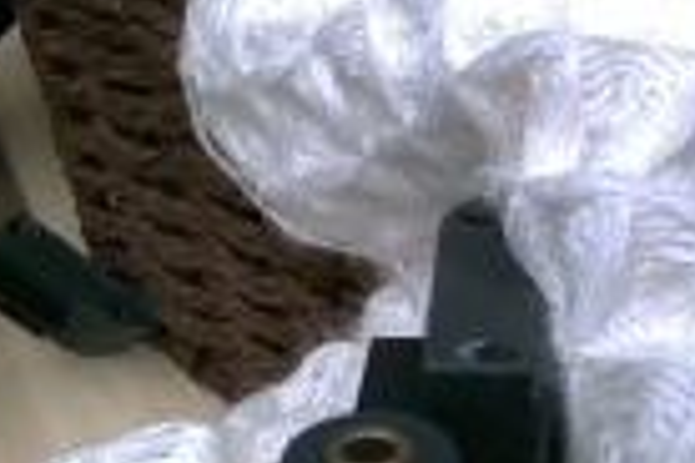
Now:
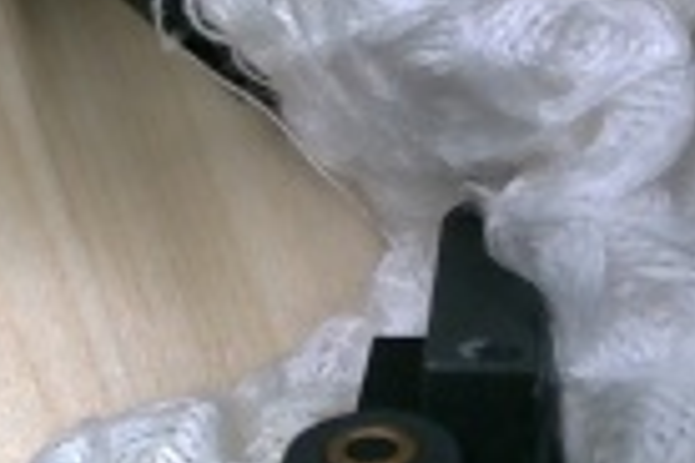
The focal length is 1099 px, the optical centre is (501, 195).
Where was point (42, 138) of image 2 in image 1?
out of view
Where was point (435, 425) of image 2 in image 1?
on the gripper
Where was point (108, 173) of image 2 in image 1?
out of view
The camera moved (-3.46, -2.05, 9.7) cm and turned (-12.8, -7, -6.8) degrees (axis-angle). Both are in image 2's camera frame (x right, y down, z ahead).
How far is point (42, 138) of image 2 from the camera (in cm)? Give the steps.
Match in image 1: out of view, so can't triangulate
Estimated depth ≈ 16.2 cm
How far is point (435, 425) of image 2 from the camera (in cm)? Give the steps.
Match in image 1: it moves with the camera, so can't triangulate
Estimated depth ≈ 7.2 cm
